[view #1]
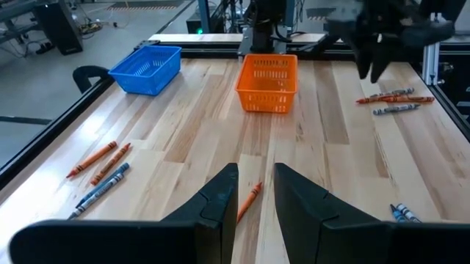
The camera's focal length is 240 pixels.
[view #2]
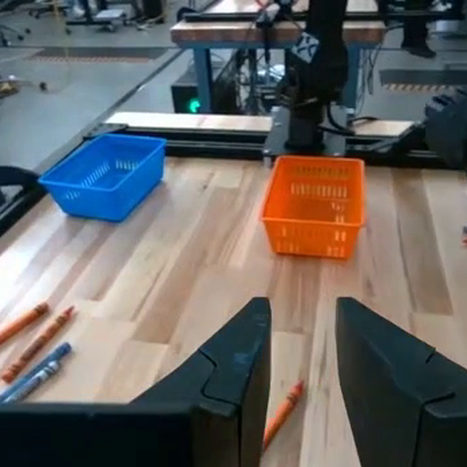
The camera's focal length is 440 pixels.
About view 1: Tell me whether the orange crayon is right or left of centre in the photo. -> left
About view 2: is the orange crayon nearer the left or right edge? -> left
